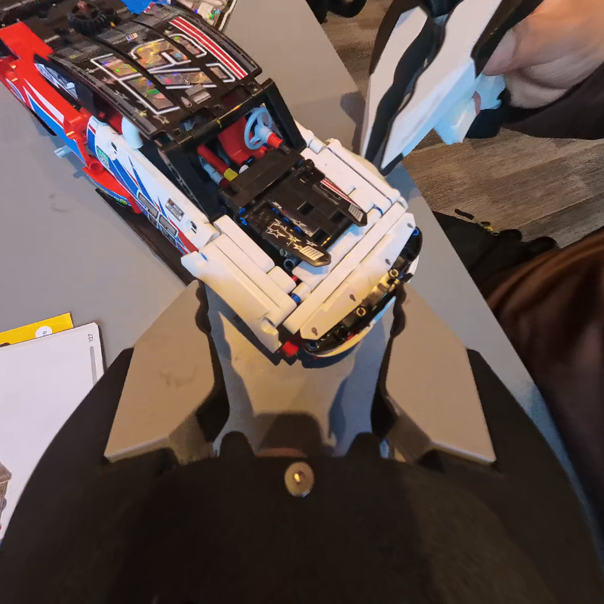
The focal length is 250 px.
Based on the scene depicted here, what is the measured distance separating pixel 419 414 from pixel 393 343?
0.028 metres

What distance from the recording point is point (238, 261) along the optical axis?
0.128 m

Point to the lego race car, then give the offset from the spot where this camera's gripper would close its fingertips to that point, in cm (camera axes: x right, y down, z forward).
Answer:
[248,209], offset (-2.8, -3.3, -2.0)

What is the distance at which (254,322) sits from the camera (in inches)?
5.10

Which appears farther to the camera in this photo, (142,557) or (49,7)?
(49,7)

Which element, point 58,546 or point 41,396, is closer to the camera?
point 58,546

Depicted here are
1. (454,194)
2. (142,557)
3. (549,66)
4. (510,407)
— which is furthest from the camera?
(454,194)

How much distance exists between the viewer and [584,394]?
0.174 metres

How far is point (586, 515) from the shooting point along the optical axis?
169 millimetres

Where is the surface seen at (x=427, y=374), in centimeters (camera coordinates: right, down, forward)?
(3.8, 2.2, 7.6)

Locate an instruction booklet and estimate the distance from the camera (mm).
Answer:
(42,385), 141 mm

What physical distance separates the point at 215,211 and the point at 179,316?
6.4 cm

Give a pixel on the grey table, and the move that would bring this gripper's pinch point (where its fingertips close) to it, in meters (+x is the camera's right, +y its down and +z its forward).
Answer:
(65, 248), offset (-0.153, -0.020, 0.012)

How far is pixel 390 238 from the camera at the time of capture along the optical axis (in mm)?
145

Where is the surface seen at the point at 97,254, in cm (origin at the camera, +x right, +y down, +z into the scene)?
(-13.4, -3.2, 16.7)

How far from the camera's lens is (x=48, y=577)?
4.1cm

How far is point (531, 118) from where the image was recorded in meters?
0.210

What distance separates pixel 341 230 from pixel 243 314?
0.068m

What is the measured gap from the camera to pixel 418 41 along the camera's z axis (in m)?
0.158

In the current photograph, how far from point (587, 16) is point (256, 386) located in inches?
11.34
